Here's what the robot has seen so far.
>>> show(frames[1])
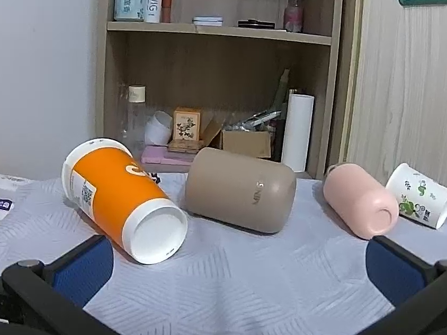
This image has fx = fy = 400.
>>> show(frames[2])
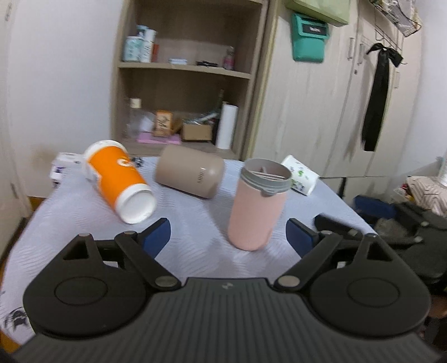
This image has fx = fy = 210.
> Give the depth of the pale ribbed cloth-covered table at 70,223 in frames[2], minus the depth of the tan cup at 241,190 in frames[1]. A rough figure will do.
-16 centimeters
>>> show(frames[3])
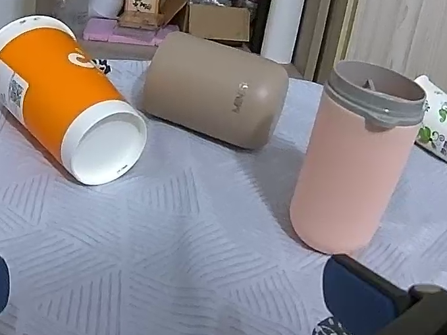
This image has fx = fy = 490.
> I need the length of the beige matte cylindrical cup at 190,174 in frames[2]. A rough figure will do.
~11 centimeters
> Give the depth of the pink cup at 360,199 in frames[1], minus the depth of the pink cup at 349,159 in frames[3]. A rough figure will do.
15 centimeters
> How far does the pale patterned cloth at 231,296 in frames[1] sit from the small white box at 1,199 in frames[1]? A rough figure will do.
~82 centimeters
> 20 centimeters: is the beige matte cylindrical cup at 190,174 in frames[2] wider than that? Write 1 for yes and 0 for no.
0
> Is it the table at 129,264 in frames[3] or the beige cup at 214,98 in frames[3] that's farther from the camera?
the beige cup
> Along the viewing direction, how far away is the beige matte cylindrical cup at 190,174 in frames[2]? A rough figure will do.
~33 centimeters
